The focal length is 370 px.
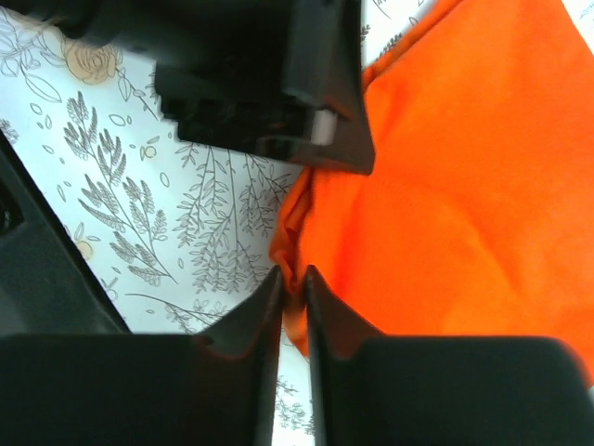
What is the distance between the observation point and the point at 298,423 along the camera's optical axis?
0.22 meters

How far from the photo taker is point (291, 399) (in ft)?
0.72

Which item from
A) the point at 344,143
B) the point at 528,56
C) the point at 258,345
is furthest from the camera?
the point at 528,56

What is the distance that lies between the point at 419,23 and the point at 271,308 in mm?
171

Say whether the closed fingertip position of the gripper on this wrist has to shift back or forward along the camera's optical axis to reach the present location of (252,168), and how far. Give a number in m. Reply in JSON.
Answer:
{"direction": "forward", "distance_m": 0.051}

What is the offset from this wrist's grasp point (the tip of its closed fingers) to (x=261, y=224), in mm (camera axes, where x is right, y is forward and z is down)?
(-19, 55, -21)

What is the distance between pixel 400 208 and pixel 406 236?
0.01 metres

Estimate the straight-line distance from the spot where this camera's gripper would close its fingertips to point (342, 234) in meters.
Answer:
0.04

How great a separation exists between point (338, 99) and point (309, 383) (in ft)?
0.54

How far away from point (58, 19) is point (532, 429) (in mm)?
108

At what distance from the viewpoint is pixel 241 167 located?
0.656 feet

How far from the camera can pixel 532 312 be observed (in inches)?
7.70

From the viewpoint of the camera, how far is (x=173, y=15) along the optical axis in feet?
0.29

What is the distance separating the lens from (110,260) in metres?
0.20

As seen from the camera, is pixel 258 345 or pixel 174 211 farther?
pixel 174 211

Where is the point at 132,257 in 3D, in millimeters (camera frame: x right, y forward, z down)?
(-93, 204, 17)

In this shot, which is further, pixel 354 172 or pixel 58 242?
pixel 58 242

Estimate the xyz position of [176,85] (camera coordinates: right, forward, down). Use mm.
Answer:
(-42, 127, -50)

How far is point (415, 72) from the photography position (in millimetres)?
172

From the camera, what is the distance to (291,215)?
17.2 cm

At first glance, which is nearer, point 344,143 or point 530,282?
point 344,143

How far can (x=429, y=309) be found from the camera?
190 millimetres

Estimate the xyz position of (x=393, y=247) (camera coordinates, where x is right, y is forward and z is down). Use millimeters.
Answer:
(49, 185, 10)

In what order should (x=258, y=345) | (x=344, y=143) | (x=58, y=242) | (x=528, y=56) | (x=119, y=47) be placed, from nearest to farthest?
1. (x=258, y=345)
2. (x=119, y=47)
3. (x=344, y=143)
4. (x=528, y=56)
5. (x=58, y=242)

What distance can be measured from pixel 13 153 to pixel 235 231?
125 mm

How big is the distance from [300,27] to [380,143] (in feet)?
0.31

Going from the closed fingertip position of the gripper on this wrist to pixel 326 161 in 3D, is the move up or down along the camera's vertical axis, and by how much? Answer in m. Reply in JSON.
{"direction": "up", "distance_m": 0.045}
